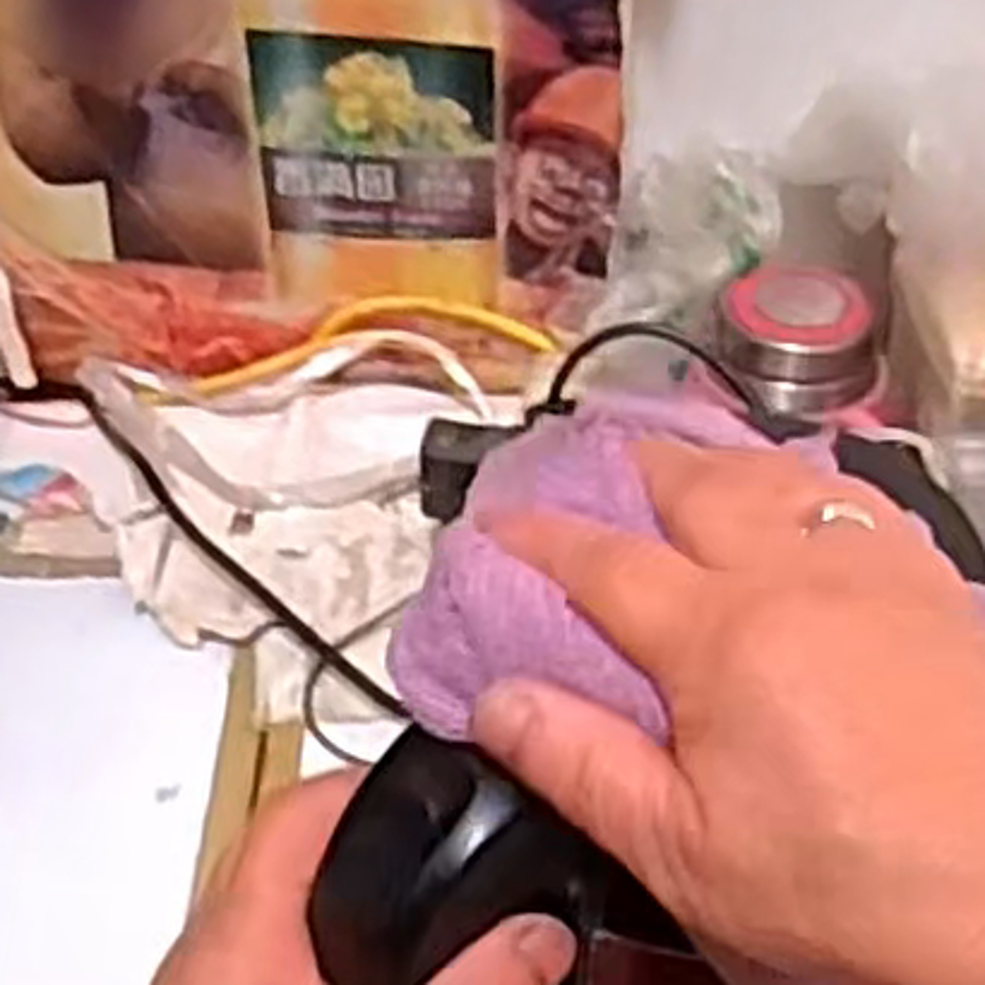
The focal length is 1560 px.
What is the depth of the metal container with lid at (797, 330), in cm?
73.9
